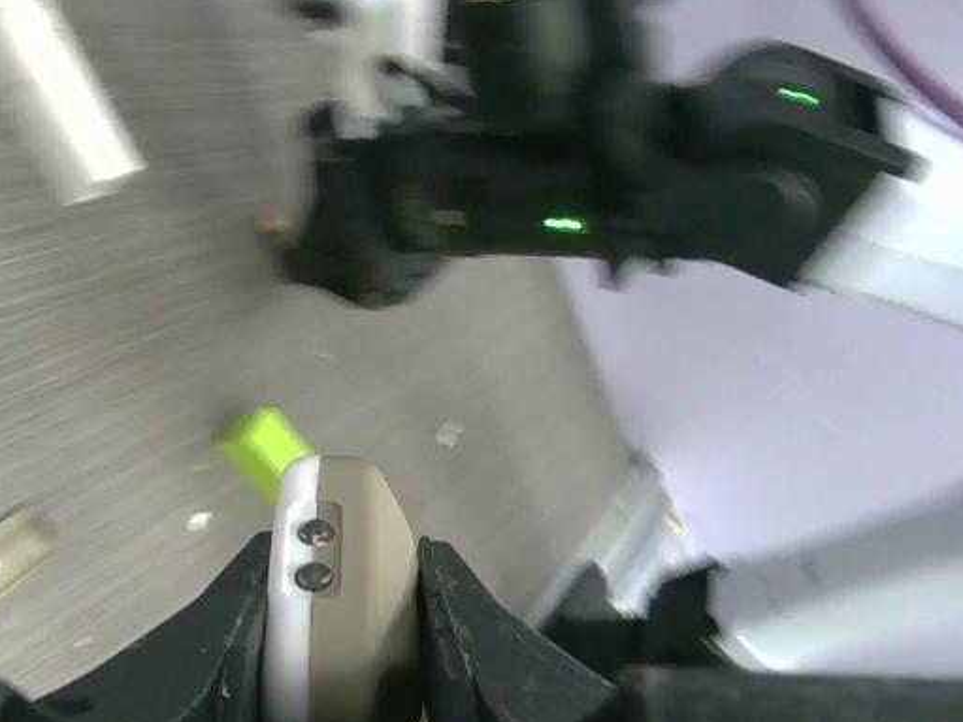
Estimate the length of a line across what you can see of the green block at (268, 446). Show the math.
True span ≈ 3.5 cm
Endpoints: (243, 472), (291, 424)
Span in the image = sqrt((291 - 243)^2 + (472 - 424)^2) = 68 px
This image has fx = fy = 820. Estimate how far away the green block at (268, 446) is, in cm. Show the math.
Depth = focal length * true span / span in the image = 820 * 3.5 / 68 = 42.2 cm
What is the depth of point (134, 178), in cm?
41.4
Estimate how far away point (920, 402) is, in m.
0.697
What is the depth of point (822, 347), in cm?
71.9
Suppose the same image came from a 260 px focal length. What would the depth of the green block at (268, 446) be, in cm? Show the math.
Depth = focal length * true span / span in the image = 260 * 3.5 / 68 = 13.4 cm
